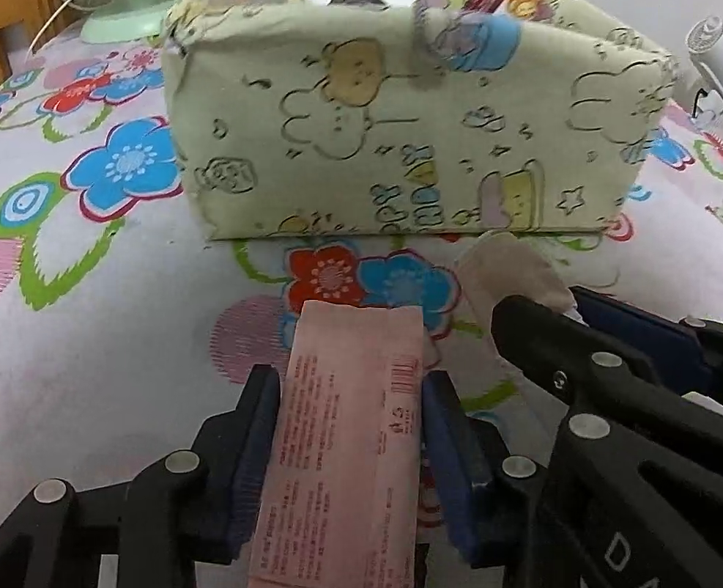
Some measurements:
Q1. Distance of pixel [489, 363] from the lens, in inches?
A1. 6.2 in

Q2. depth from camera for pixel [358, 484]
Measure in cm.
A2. 10.4 cm

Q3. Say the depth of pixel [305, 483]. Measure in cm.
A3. 10.5 cm

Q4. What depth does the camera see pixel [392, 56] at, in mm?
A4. 124 mm

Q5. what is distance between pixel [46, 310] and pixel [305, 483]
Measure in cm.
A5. 13.5 cm

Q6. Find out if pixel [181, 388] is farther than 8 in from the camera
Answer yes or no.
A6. No

